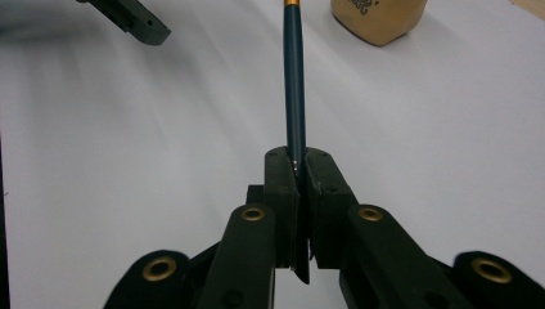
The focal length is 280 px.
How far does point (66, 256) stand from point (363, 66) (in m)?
0.255

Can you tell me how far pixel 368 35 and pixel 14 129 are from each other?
0.960ft

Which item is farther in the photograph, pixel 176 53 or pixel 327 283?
pixel 176 53

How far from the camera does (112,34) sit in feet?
0.841

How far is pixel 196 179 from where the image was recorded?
18.3 cm

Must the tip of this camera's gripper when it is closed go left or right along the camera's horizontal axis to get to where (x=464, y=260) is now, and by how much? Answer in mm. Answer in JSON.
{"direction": "right", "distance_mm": 32}

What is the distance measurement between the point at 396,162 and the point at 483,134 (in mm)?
79

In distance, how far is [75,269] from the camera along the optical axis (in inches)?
6.00

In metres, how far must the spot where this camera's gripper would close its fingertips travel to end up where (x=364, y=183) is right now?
0.092

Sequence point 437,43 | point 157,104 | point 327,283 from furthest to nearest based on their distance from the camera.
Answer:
1. point 437,43
2. point 157,104
3. point 327,283

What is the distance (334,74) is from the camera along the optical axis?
0.240 m

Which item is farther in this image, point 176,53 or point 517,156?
point 176,53

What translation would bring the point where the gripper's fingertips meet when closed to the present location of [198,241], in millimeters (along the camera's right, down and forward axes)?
(-52, 44, 50)

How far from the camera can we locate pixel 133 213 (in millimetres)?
170

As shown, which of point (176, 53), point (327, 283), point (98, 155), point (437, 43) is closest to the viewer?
point (327, 283)

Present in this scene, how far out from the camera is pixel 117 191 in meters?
0.177

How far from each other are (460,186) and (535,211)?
0.046m

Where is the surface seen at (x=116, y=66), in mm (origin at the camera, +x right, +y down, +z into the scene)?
(-132, -74, 235)

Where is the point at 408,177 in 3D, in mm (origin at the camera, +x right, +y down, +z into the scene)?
(93, 16, 190)

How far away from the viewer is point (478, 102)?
0.752 feet

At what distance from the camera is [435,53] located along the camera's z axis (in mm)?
260

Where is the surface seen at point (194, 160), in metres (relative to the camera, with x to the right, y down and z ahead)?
(-0.053, 0.004, 0.191)

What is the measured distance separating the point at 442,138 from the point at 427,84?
0.057 m

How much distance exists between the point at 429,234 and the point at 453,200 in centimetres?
3.2

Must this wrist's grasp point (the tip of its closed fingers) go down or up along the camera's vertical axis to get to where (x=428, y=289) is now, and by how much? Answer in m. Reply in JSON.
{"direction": "down", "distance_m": 0.017}

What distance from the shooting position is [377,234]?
0.209 ft
